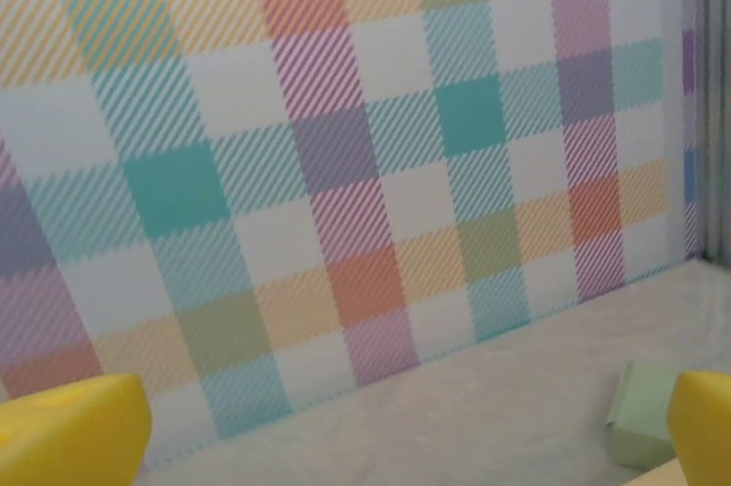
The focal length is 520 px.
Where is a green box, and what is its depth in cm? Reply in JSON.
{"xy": [639, 441], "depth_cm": 45.9}
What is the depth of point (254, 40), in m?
0.539
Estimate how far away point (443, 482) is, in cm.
49.6
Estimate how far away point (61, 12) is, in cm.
47.4
